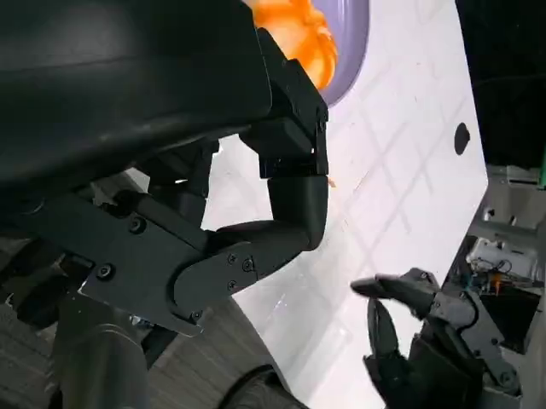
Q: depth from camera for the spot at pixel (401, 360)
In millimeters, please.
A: 255
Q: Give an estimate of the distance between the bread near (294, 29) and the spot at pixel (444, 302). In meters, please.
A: 0.227
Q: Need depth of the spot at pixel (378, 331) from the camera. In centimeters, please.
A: 25.9
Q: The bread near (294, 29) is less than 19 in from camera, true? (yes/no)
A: yes
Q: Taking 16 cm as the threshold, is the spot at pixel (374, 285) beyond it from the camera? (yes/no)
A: yes
